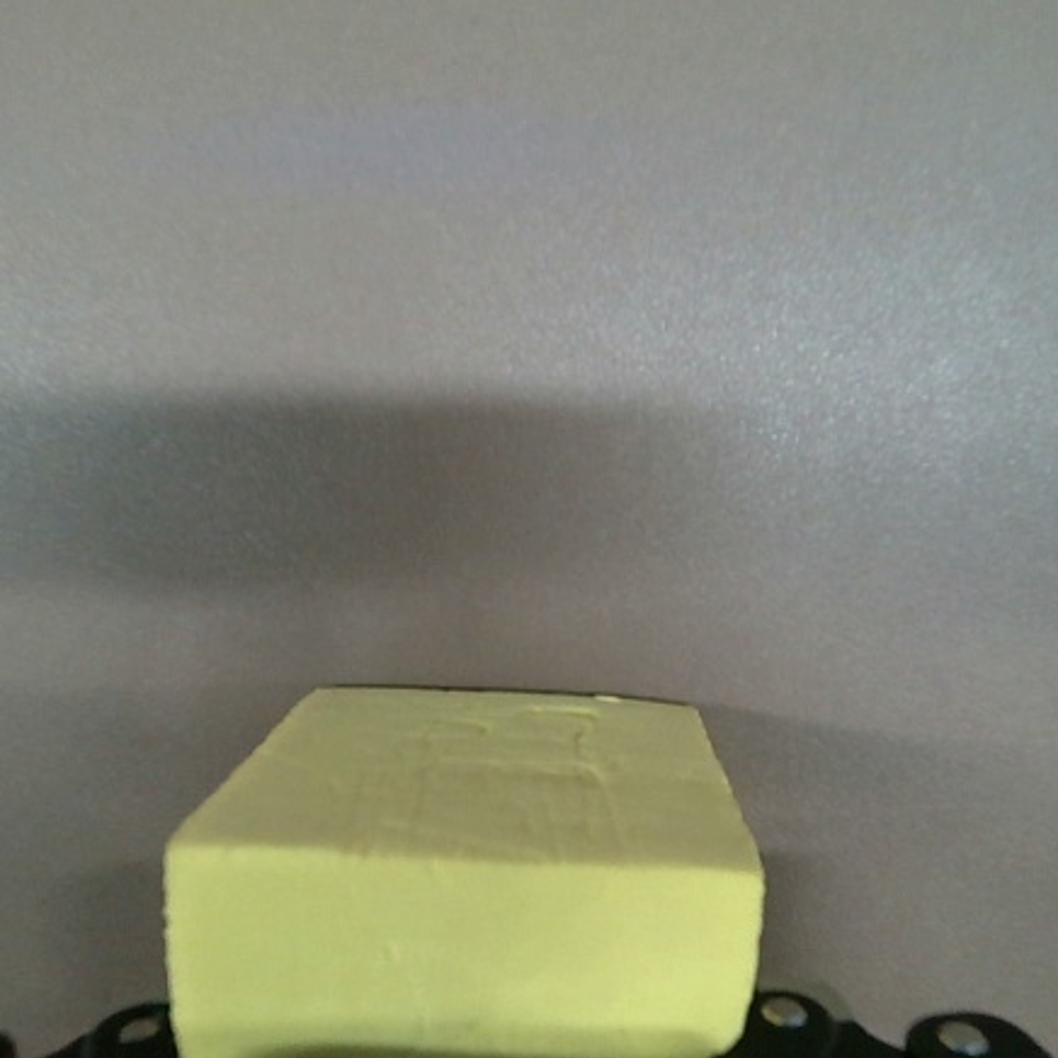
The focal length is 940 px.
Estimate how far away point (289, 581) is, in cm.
15.1
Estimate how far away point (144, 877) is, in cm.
16.0
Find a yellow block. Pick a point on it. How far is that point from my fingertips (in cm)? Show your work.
Where the fingertips would meet: pixel (490, 916), depth ≈ 16.4 cm
Yellow block: pixel (510, 874), depth ≈ 9.6 cm
Ahead = object depth - fingertip depth = 9.6 - 16.4 = -6.8 cm
Right of the fingertips ≈ 0.7 cm
Down from the fingertips ≈ -2.9 cm
Straight-line distance = √(ahead² + right² + down²) = √((-6.8)² + 0.7² + (-2.9)²) = 7.4 cm
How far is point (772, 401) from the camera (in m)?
0.144
